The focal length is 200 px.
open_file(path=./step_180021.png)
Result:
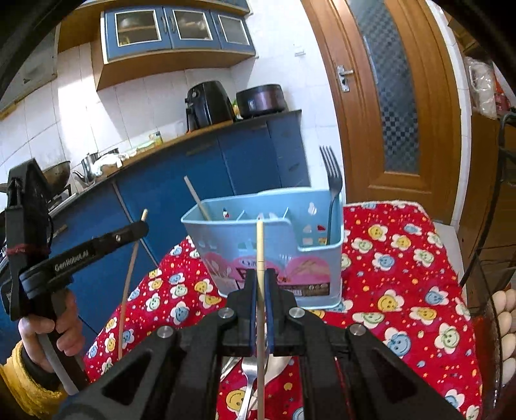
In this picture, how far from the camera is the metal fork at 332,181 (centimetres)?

~19 centimeters

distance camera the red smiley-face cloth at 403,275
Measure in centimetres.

~23 centimeters

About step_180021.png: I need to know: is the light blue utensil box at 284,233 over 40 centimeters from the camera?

no

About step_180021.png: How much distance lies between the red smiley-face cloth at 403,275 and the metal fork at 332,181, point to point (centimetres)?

~18 centimeters

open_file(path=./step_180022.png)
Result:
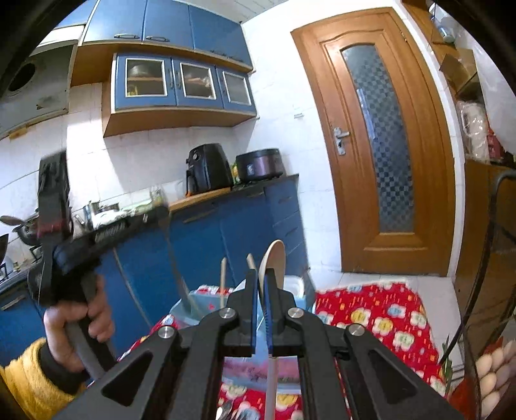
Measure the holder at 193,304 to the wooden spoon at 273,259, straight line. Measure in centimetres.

~21 centimeters

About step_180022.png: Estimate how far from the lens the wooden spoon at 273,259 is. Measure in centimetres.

~13 centimeters

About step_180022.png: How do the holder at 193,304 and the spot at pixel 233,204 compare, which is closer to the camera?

the holder at 193,304

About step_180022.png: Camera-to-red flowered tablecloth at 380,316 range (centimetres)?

~29 centimeters

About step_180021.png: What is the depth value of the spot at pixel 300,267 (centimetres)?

~20 centimeters

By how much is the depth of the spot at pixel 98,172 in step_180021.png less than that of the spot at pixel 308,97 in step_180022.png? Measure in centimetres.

65 centimeters

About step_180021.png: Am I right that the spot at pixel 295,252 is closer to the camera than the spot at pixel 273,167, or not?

yes

